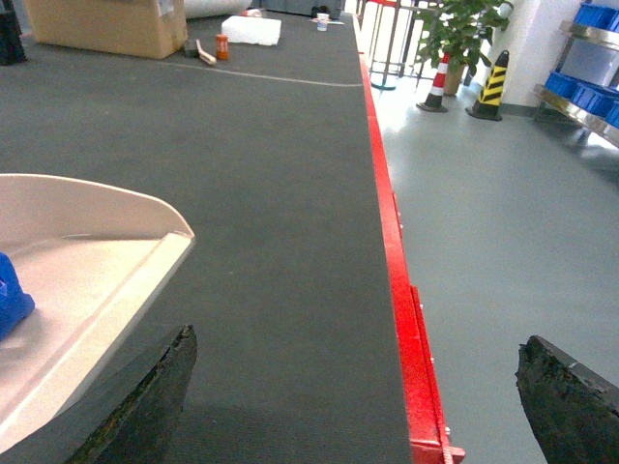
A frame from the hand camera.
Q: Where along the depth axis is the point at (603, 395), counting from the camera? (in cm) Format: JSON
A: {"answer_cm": 7.4}
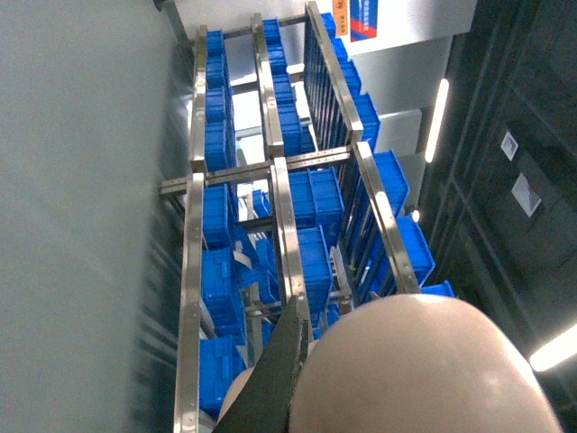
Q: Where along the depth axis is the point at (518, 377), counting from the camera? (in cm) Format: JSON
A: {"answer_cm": 7.7}
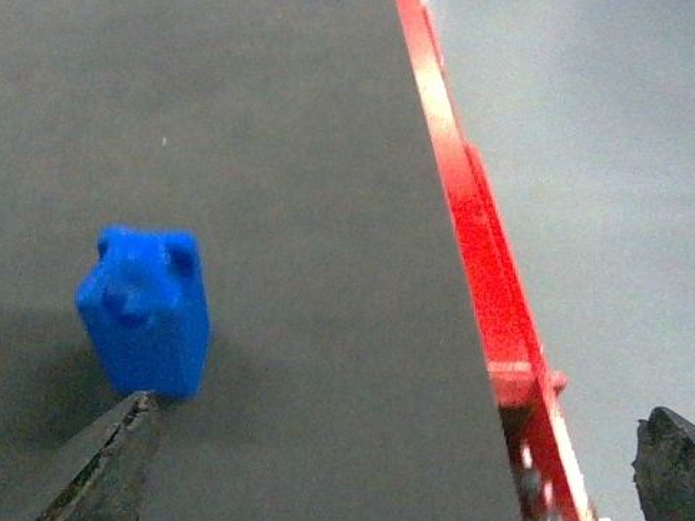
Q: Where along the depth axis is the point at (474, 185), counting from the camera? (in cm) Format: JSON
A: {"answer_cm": 46.9}
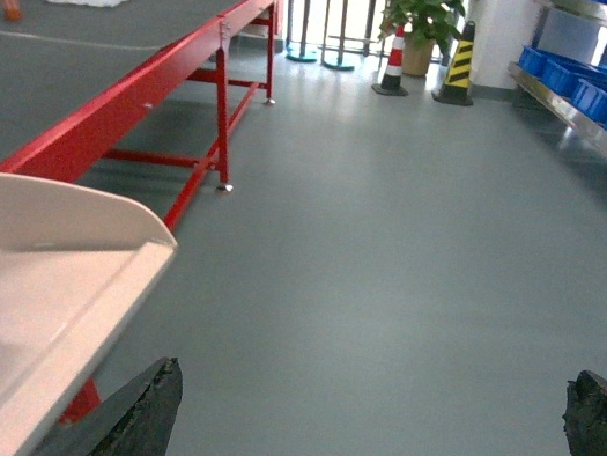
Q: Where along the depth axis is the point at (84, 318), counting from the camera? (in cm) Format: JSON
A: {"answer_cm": 25.3}
